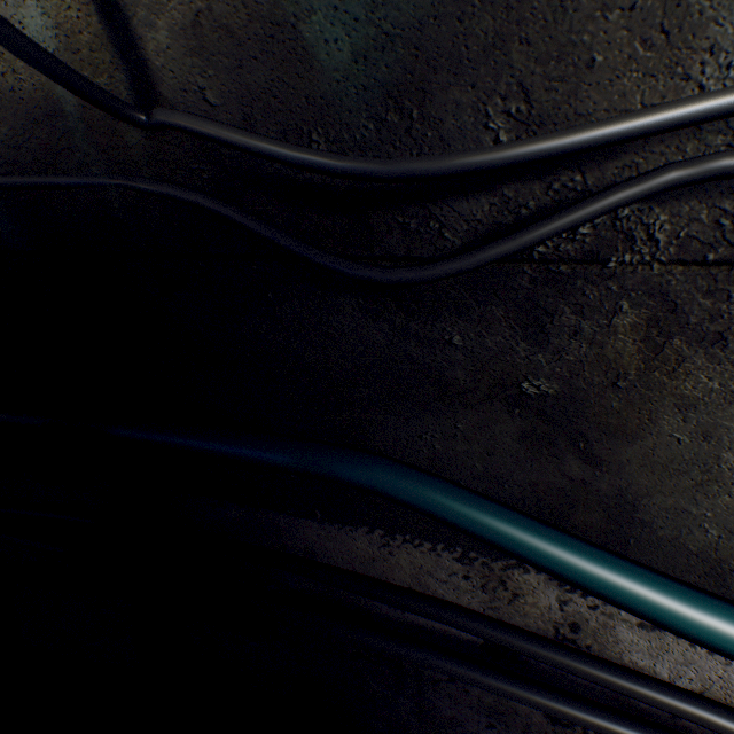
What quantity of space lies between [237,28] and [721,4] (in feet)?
2.84

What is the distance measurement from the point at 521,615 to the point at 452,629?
24 centimetres

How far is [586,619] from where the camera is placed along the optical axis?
1094 millimetres

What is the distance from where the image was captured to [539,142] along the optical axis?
627 millimetres

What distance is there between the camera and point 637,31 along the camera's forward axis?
630 mm

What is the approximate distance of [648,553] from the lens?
0.97m

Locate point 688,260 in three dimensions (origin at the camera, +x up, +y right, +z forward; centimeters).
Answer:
(22, 66, 76)

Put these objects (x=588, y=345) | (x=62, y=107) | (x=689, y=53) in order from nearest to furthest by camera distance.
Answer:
(x=689, y=53)
(x=588, y=345)
(x=62, y=107)

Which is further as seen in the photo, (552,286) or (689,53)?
(552,286)

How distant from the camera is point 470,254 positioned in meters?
0.76

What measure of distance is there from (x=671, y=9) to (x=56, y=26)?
128cm

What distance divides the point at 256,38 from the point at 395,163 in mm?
433

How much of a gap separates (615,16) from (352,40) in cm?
47

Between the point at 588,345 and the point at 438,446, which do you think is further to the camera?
the point at 438,446

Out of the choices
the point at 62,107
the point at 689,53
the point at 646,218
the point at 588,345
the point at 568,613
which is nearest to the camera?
the point at 689,53

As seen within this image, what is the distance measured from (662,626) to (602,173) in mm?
1053

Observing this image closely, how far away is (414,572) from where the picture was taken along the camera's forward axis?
126cm

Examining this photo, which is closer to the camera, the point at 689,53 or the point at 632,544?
the point at 689,53

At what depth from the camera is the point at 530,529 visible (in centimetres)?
96

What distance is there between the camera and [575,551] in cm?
93

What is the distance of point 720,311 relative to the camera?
0.77m

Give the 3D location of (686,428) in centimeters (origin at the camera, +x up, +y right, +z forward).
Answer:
(-14, 75, 86)

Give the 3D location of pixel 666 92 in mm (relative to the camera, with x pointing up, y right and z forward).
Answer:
(492, 537, 657)
